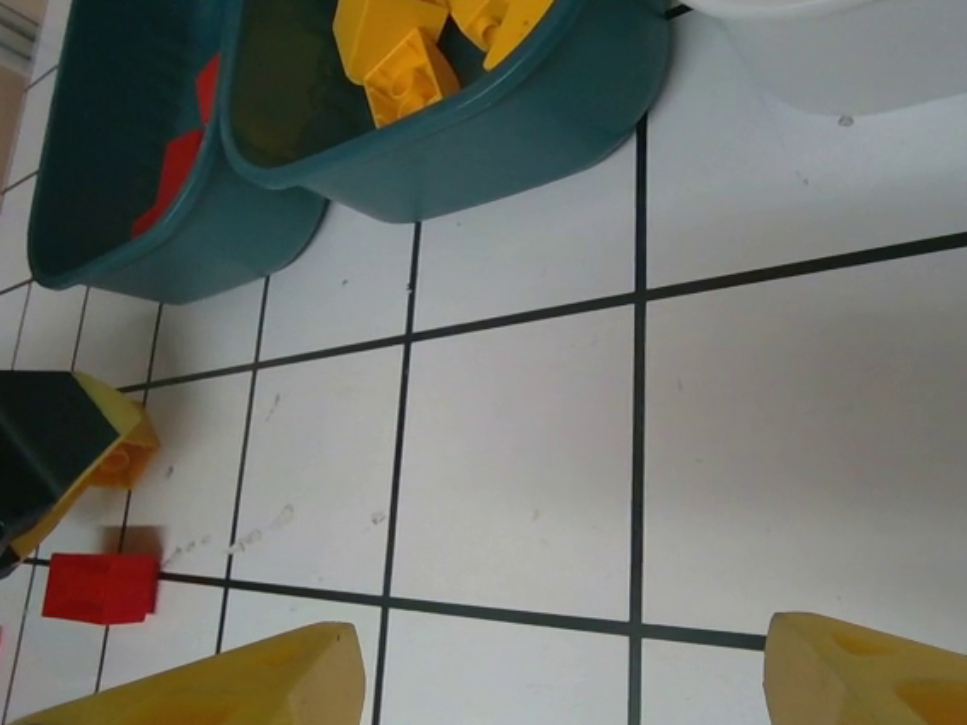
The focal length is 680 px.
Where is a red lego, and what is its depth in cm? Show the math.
Location: (104, 591)
Opposite edges: (99, 623), (101, 555)
Size in pixels = sqrt((101 - 99)**2 + (623 - 555)**2) = 68 px
True size ~ 3.1 cm
Depth = focal length * true size / size in pixels = 680 * 3.1 / 68 = 31.0 cm
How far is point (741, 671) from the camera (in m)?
0.173
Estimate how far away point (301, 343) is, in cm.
30.2
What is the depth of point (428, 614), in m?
0.233
